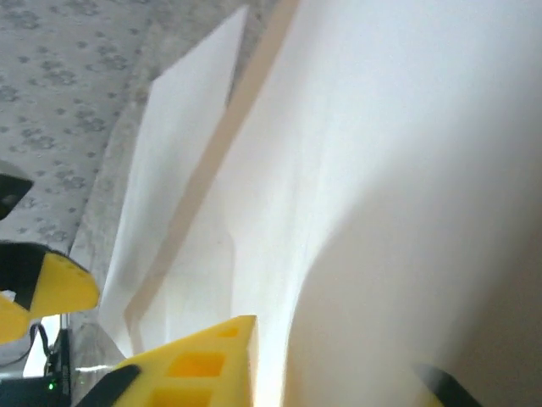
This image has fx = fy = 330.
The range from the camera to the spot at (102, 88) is 57 cm.
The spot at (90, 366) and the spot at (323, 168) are 36 cm apart.
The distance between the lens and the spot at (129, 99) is 51 cm.
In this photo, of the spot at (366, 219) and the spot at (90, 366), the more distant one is the spot at (90, 366).
